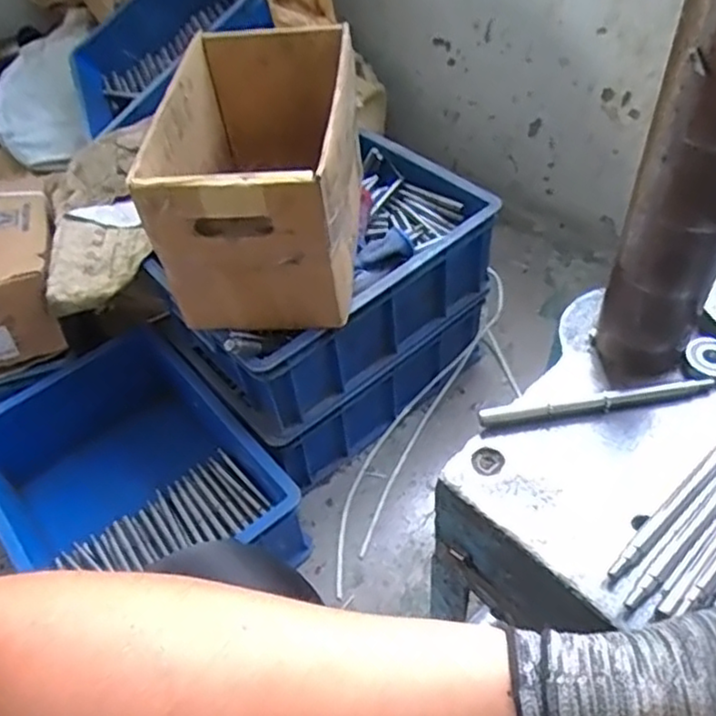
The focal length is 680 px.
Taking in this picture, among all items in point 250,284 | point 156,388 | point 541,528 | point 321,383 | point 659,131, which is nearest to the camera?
point 659,131

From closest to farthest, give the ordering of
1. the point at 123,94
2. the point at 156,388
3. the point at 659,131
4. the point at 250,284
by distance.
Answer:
1. the point at 659,131
2. the point at 250,284
3. the point at 156,388
4. the point at 123,94

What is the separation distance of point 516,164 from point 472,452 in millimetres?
931

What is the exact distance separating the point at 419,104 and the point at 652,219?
100.6cm

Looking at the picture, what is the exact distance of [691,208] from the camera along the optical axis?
389mm

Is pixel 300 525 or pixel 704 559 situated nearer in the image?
pixel 704 559

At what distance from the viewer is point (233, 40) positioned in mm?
825

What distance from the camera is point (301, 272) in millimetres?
692

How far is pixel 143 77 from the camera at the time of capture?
50.80 inches

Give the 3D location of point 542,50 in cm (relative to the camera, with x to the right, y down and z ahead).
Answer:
(29.5, -49.1, 108.2)

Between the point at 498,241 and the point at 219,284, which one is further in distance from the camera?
the point at 498,241

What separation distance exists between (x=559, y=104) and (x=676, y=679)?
1.072 m

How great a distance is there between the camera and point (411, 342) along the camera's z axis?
3.014 ft

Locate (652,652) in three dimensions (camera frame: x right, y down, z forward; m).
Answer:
(0.108, 0.108, 0.248)

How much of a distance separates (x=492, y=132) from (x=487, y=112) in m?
0.037

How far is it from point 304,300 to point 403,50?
2.743ft

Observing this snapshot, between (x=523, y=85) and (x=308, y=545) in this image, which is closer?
(x=308, y=545)

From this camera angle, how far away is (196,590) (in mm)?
301

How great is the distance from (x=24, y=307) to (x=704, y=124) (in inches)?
32.33

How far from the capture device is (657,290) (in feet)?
1.434

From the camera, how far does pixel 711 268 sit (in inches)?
16.82

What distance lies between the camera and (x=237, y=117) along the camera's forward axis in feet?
2.933

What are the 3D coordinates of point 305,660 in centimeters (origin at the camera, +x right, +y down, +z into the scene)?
(-2.1, 12.1, 27.1)
